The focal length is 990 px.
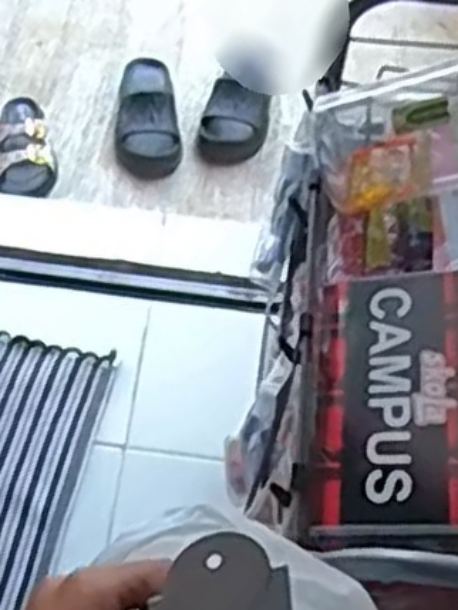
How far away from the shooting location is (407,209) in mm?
789

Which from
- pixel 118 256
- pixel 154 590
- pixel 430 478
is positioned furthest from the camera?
pixel 118 256

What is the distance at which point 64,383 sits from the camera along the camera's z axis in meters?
1.37

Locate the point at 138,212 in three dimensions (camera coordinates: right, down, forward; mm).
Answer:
(-146, -150, 1592)

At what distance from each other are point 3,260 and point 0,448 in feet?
1.06

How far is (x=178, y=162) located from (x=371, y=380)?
109.4cm

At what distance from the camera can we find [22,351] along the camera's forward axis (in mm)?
1390

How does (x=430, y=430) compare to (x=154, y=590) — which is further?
(x=430, y=430)

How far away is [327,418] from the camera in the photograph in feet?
2.06

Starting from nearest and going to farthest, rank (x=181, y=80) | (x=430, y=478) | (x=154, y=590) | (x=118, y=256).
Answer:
1. (x=154, y=590)
2. (x=430, y=478)
3. (x=118, y=256)
4. (x=181, y=80)

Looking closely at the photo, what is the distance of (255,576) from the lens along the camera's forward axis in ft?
1.31

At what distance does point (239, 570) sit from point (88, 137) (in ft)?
4.58

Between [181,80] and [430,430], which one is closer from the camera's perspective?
[430,430]

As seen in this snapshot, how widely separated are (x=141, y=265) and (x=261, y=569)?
113.1 centimetres

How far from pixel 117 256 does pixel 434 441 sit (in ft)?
3.23

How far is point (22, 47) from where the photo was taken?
182.5 centimetres

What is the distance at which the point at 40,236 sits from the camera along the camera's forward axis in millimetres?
1533

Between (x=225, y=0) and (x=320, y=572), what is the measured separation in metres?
1.63

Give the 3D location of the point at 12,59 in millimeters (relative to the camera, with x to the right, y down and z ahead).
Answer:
(-403, -458, 1808)

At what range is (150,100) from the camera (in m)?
1.66

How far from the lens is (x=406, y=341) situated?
63.5 centimetres

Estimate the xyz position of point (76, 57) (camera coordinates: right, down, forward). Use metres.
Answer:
(-0.285, -0.461, 1.816)
